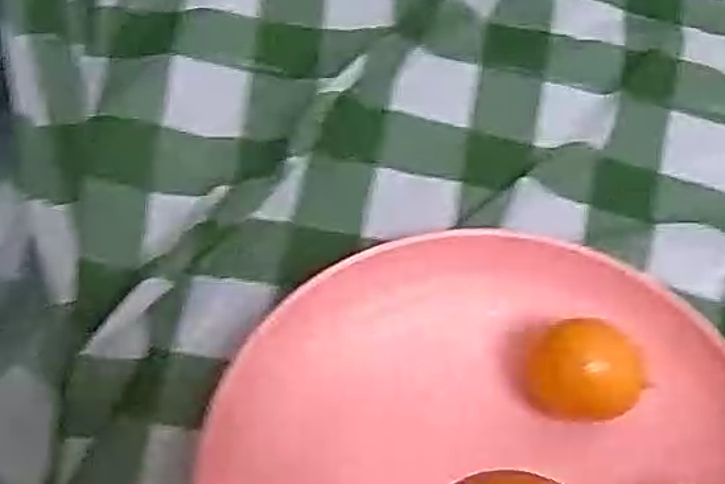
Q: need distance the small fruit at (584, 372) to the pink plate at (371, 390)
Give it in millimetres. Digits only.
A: 71
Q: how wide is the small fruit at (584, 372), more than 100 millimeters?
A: no
